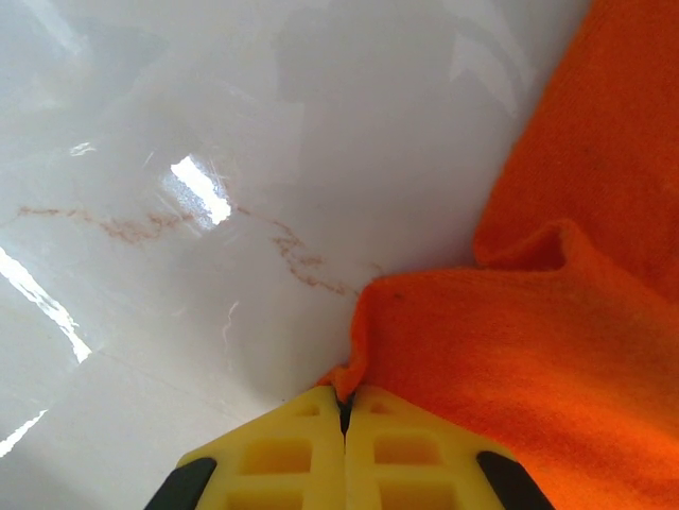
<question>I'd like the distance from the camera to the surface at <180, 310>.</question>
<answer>It's roughly 88 millimetres from the lens.</answer>
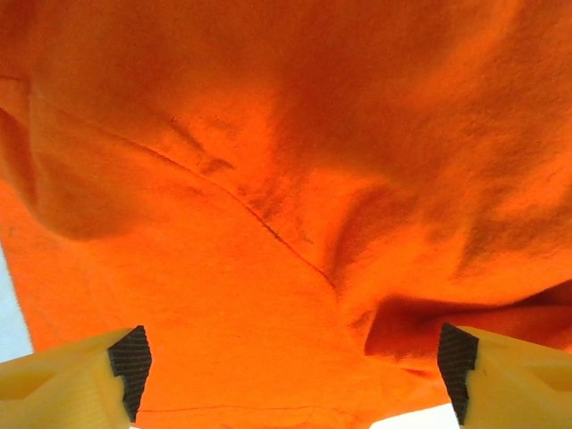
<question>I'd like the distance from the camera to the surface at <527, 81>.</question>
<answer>It's roughly 106 millimetres from the lens.</answer>
